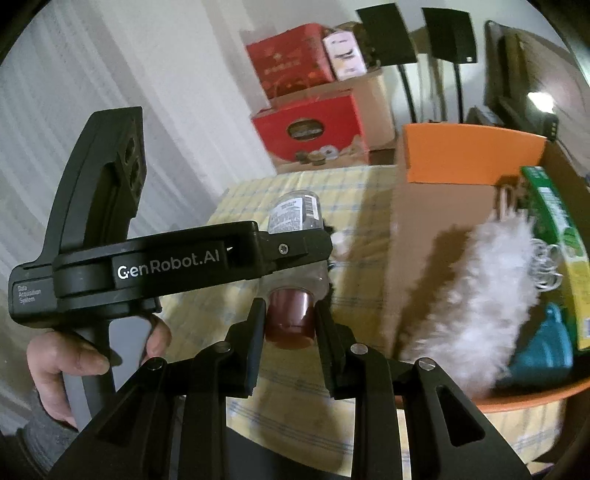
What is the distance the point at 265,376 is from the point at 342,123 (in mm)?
616

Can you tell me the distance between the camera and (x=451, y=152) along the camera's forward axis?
22.6 cm

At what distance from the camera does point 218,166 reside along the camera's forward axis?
1.581 feet

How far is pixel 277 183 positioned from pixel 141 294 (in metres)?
0.39

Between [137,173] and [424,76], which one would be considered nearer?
[137,173]

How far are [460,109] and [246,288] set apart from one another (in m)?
1.01

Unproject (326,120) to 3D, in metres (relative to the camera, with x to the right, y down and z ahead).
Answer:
(0.105, -0.349, 0.566)

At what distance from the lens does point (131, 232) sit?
1.479ft

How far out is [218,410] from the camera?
5.0cm

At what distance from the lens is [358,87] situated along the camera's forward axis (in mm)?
523

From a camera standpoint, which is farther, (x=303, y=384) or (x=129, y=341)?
(x=303, y=384)

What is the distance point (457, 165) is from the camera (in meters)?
0.23

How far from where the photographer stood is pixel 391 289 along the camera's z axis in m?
0.12

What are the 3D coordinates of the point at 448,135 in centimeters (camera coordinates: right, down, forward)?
(20.4, -14.0, 21.1)

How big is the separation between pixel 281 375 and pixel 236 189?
0.39m

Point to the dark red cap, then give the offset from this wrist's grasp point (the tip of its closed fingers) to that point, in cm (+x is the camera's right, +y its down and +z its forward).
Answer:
[291,318], offset (0.0, 0.0, -1.8)

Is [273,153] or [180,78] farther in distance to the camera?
[273,153]

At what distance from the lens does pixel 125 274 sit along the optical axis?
5.6cm
